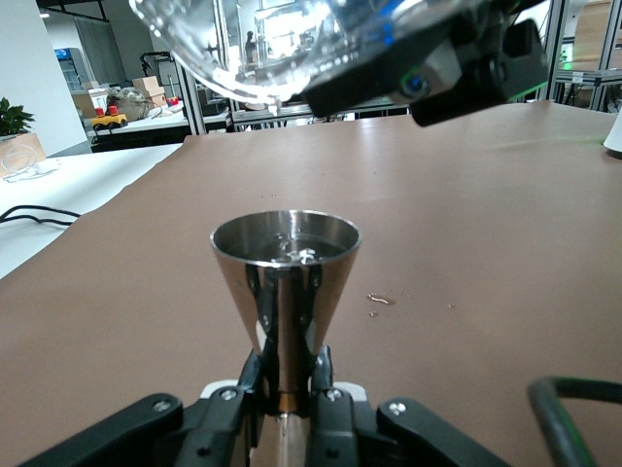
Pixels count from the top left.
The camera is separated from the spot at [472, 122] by 104.8 centimetres.
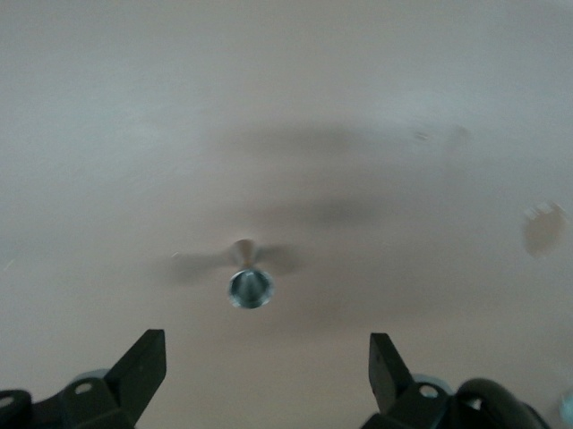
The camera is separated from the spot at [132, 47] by 40.2 centimetres.
